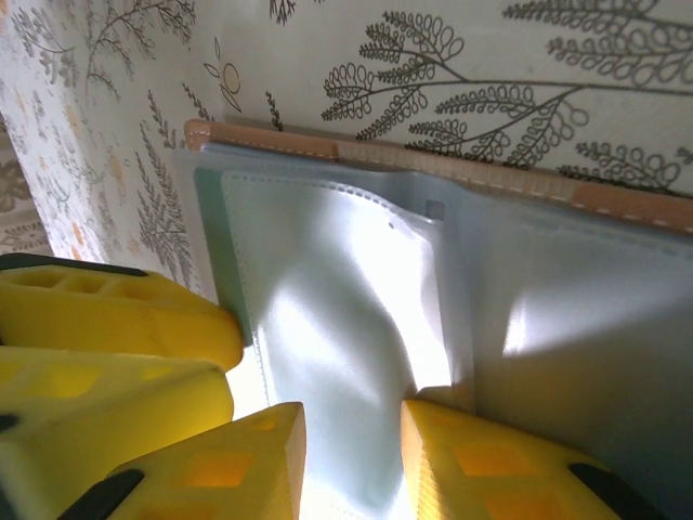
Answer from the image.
the holder at pixel (455, 173) distance from viewpoint	70 millimeters
the spot at (331, 59) vs the spot at (661, 452) closest	the spot at (661, 452)
distance from the holder at pixel (455, 173) to the spot at (81, 367)	77 millimeters
the spot at (543, 347) depth estimate	71 millimeters
the spot at (52, 450) distance from viewpoint	63 millimeters
